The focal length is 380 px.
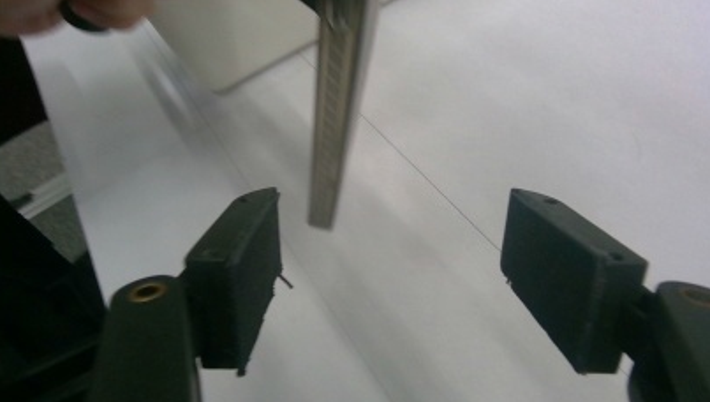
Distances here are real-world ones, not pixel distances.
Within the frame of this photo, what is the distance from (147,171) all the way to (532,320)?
10.46 inches

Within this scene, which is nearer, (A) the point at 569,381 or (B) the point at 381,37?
(A) the point at 569,381

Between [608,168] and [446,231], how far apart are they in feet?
0.34

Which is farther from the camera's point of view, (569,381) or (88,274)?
(88,274)

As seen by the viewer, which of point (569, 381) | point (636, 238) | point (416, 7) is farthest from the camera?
point (416, 7)

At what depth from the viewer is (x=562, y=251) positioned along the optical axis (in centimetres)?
7.7

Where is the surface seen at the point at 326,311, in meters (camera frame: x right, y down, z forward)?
(-0.015, 0.059, 0.207)

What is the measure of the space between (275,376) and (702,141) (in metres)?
0.28

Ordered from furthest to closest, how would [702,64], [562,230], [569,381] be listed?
[702,64]
[569,381]
[562,230]

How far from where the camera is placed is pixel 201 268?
2.68 inches

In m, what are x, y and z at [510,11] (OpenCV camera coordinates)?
(0.124, -0.151, 0.301)

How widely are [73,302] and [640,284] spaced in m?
0.40

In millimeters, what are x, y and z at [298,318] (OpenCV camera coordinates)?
(-30, 63, 208)

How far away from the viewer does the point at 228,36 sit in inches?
10.57

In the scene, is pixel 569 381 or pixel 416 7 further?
pixel 416 7

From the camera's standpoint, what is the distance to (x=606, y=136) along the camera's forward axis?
0.764 ft

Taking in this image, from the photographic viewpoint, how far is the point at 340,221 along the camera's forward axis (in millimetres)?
232

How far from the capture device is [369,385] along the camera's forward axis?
0.19 metres

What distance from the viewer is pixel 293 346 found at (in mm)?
201

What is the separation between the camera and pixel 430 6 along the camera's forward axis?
318 millimetres

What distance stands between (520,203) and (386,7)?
285mm

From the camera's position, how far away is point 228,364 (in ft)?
0.24

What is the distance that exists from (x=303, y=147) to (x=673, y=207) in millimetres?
220
